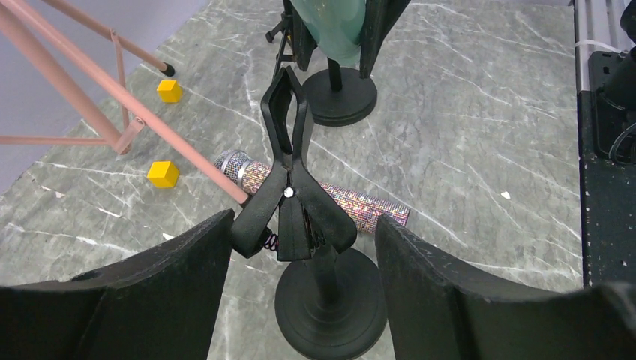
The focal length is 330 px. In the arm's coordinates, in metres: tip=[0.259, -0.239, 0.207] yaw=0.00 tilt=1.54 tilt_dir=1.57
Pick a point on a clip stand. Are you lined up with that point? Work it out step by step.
Clip stand: at (289, 150)
Going straight down, the gripper lands at: (303, 219)
Offset right in the picture: about -0.001 m
Offset up in the picture: about 0.014 m
Picture right, in the arm's axes = (cos(yaw), sin(yaw)) = (cos(0.00), sin(0.00)) = (1.000, 0.000)
Picture up, in the arm's axes = (-sin(yaw), cos(yaw)) = (0.000, 1.000)
Move = offset right * picture right + offset up * picture up = -0.001 * (1.000, 0.000) + 0.014 * (0.000, 1.000) = (-0.001, 0.014) m
Target = tip + move = (0.259, -0.239) + (-0.001, 0.014) = (0.258, -0.225) m
Length of the move = sqrt((-0.001)^2 + 0.014^2) = 0.014 m
Lined up (within 0.02 m)? 0.014 < 0.02, so yes
